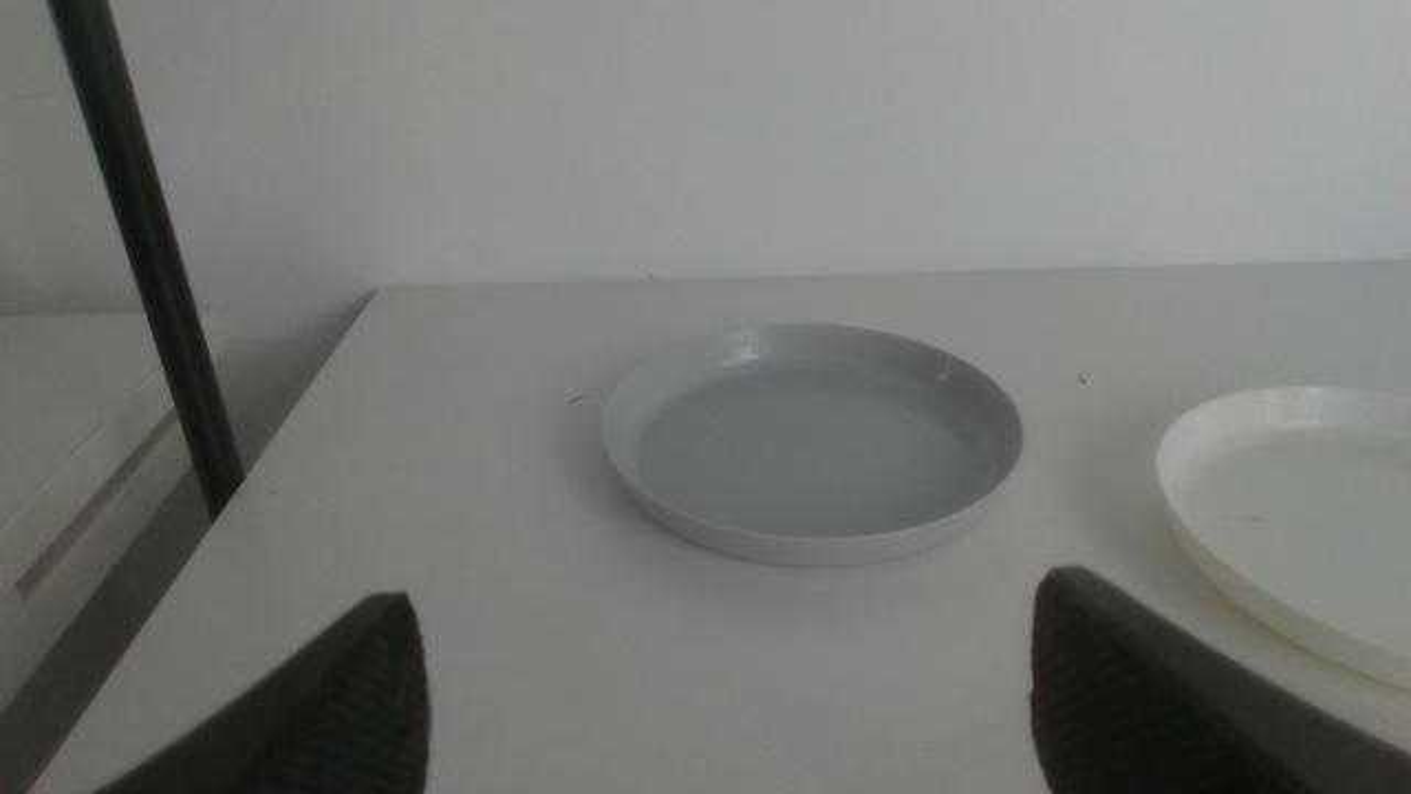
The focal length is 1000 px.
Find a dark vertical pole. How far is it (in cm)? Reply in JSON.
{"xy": [155, 254], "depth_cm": 40.1}
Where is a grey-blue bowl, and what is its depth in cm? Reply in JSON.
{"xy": [810, 442], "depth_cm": 47.2}
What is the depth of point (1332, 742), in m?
0.077
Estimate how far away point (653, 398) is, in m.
0.503
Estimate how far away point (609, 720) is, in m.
0.322
